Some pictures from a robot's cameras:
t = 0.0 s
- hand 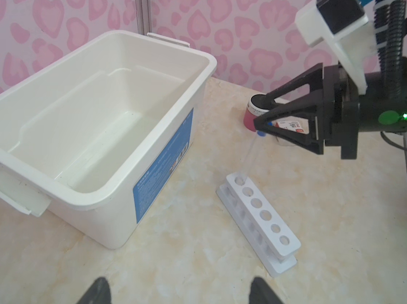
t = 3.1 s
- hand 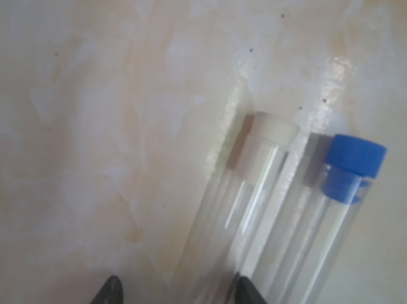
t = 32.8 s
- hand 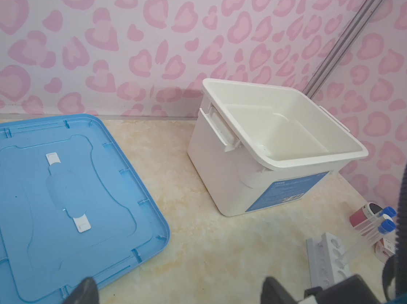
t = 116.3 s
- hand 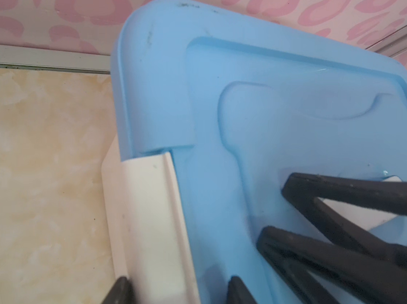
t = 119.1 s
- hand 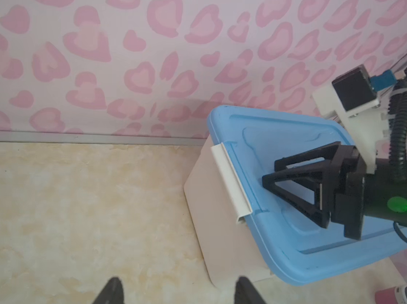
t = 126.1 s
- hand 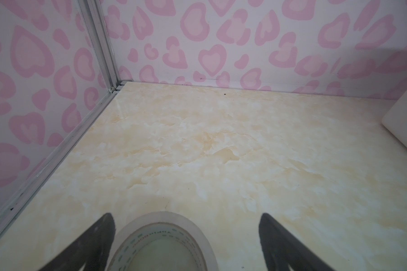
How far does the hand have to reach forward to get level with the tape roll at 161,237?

About 40 mm along the axis.

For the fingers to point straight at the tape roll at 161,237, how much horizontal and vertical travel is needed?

Go 24 mm left and 79 mm down.

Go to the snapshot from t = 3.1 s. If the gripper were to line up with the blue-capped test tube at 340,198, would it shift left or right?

From what I can see, right.

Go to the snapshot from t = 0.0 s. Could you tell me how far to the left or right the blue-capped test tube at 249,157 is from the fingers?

Just about 155 mm right.

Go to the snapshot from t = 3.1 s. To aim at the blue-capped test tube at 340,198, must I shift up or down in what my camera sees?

Go up.

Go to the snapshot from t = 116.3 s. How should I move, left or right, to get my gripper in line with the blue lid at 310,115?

Right, no doubt.

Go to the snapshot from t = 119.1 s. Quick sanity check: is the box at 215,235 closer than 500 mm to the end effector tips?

Yes.

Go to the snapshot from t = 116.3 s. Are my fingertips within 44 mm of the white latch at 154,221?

Yes.

